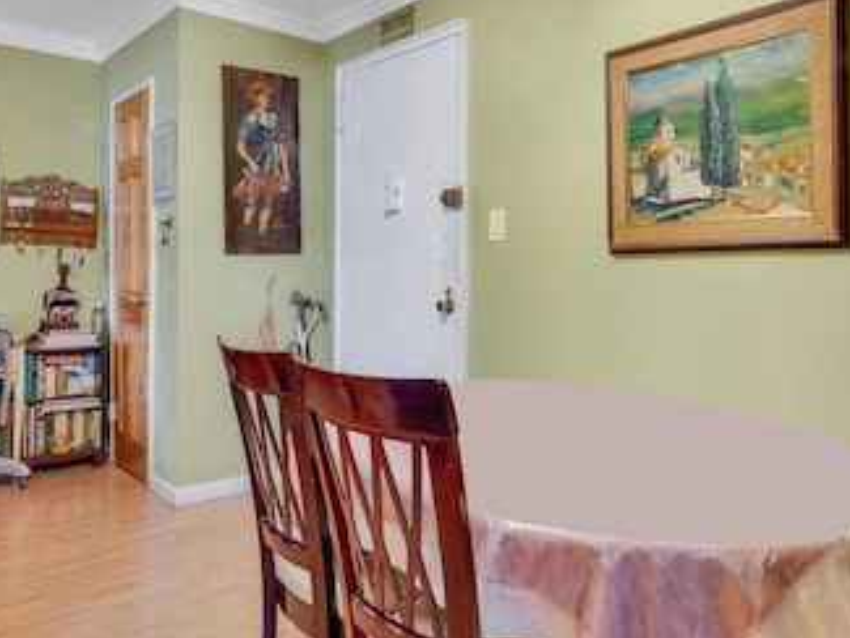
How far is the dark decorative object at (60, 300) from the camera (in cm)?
425.0
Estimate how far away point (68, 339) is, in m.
4.062
